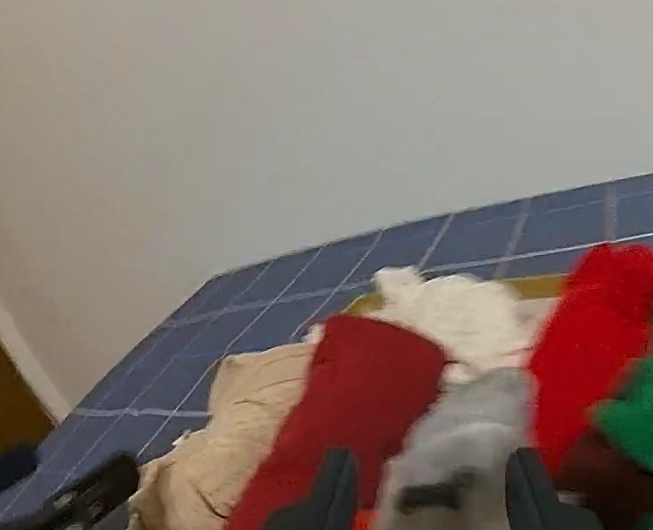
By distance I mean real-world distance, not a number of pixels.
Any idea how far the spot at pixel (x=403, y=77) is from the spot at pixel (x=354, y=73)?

The distance is about 0.06m.

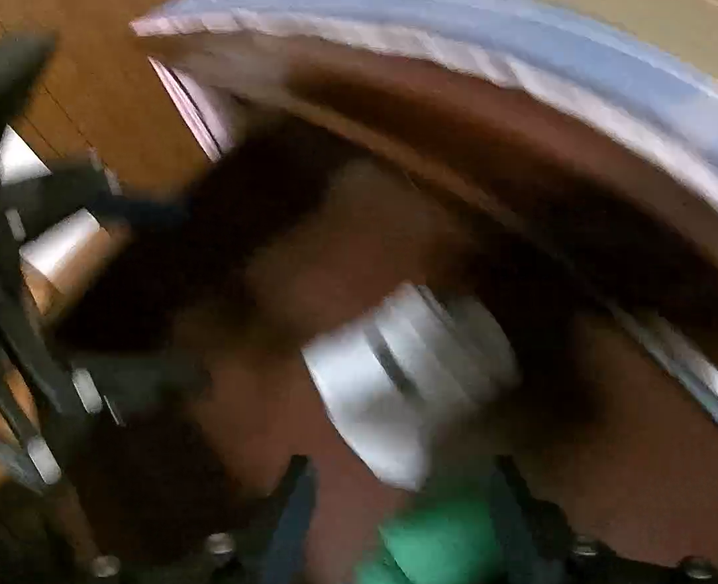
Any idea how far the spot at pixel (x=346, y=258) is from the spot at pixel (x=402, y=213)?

The distance is about 0.04m.

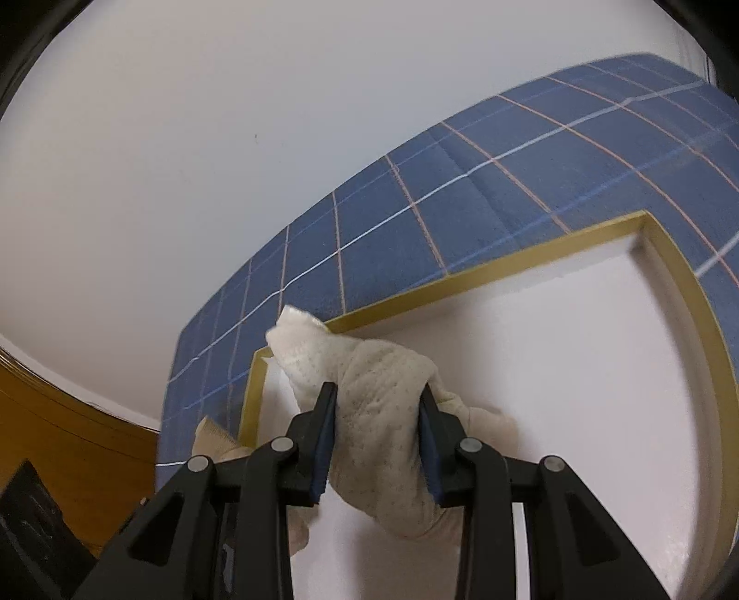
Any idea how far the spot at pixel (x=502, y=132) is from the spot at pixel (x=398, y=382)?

The distance is about 0.30m.

